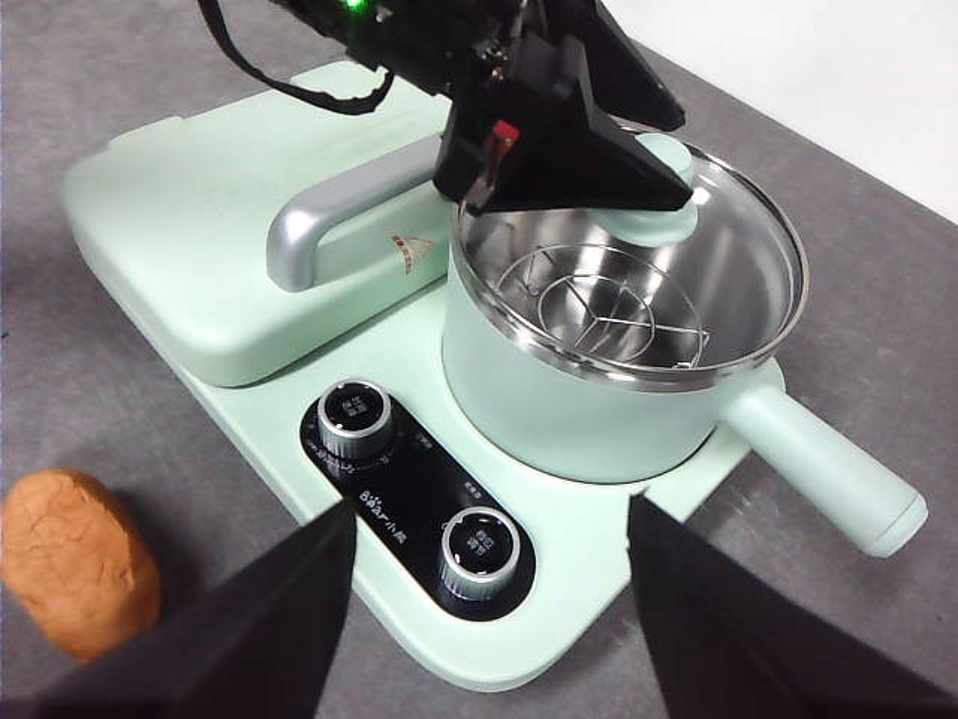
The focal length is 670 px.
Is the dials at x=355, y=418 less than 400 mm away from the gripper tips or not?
Yep.

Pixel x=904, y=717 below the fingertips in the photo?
Yep.

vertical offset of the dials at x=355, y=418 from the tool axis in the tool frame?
Down 65 mm.

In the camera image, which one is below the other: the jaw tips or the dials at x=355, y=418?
The jaw tips.

